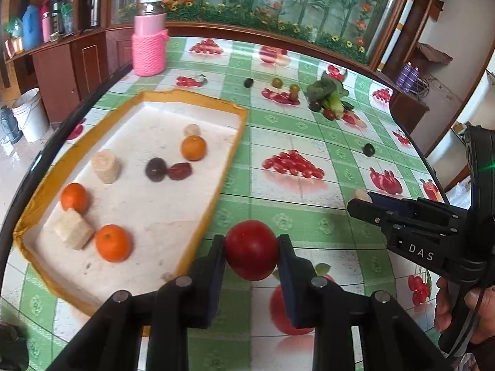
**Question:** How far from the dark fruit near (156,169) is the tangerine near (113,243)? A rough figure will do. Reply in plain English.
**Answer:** Around 10 centimetres.

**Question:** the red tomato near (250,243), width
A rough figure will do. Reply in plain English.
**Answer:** Just about 3 centimetres.

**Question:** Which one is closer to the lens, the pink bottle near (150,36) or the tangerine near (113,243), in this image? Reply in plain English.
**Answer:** The tangerine is nearer.

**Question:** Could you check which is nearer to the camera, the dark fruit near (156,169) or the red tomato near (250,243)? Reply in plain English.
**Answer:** The red tomato sits closer.

